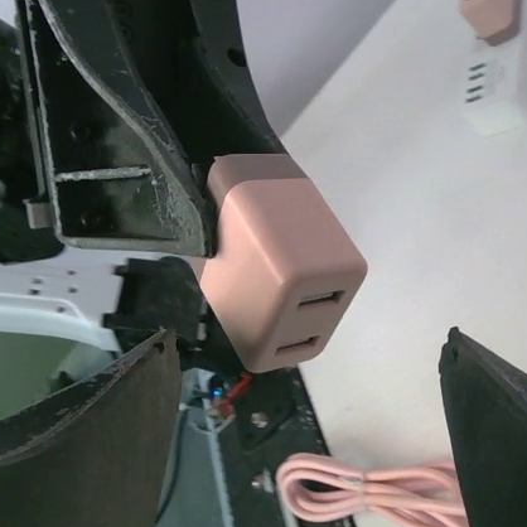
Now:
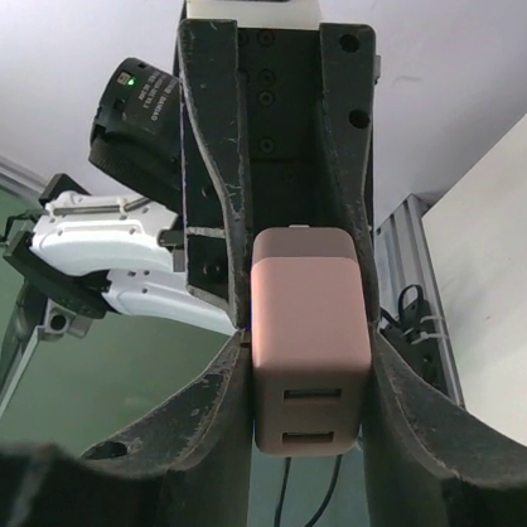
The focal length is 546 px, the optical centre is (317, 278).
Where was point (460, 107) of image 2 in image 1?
[264, 76]
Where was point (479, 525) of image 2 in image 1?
on the gripper
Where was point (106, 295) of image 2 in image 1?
out of view
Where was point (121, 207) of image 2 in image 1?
out of view
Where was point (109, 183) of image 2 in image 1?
out of view
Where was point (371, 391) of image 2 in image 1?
on the gripper
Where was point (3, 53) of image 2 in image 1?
out of view
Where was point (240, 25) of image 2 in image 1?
out of view
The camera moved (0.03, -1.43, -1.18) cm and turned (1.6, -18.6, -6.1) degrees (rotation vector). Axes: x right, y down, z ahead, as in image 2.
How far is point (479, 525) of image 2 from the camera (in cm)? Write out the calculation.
Same point in image 1: it moves with the camera, so can't triangulate
Depth ~ 4.7 cm
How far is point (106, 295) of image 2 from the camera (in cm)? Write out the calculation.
Same point in image 1: out of view, so can't triangulate
Depth ~ 51.7 cm
